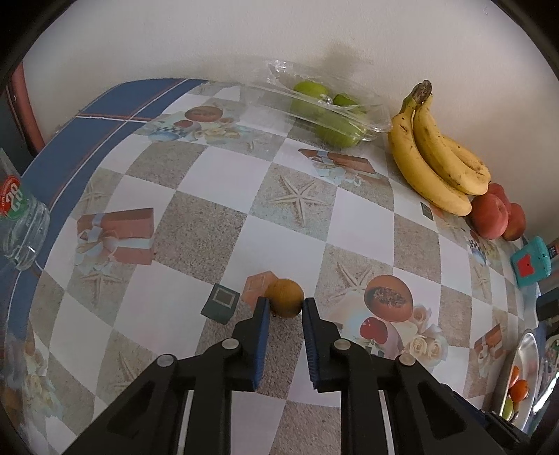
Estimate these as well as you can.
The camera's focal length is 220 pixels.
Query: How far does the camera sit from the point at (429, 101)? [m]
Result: Depth: 0.185 m.
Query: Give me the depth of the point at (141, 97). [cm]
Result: That's 24.0 cm.
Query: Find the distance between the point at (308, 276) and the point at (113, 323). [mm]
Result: About 153 mm apart.
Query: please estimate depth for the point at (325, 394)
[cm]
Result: Around 12.1 cm.
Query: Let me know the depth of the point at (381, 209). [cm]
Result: Somewhere near 19.9 cm.
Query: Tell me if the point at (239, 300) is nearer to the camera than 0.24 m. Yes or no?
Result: Yes
